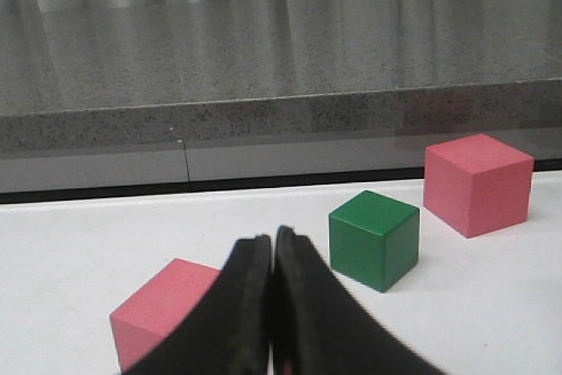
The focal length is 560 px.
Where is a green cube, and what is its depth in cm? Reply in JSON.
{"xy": [374, 228], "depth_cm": 39.3}
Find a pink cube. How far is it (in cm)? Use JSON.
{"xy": [478, 174], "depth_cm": 44.1}
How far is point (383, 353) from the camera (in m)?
0.069
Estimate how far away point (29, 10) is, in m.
1.166
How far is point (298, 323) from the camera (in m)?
0.079
